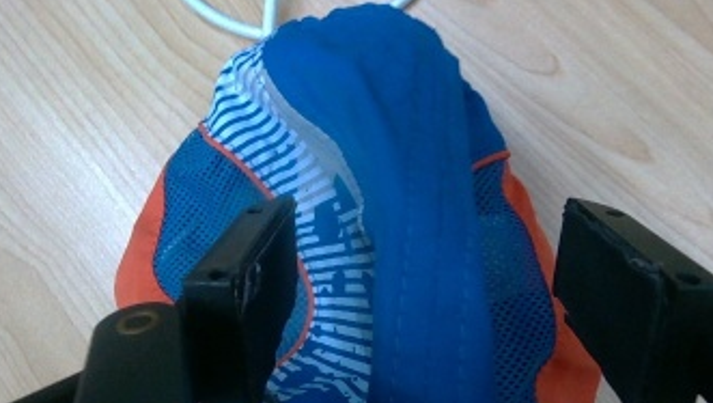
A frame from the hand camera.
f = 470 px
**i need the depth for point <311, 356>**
0.133 m

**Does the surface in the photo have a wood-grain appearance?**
Yes, it does.

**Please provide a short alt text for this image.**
Black gripper fingers are positioned over a colorful fabric item on a wood-grain surface.

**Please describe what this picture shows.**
A blue fabric item with orange sections, mesh panels and a white-and-blue striped pattern lies on a light wood-grain surface between two black gripper fingers.

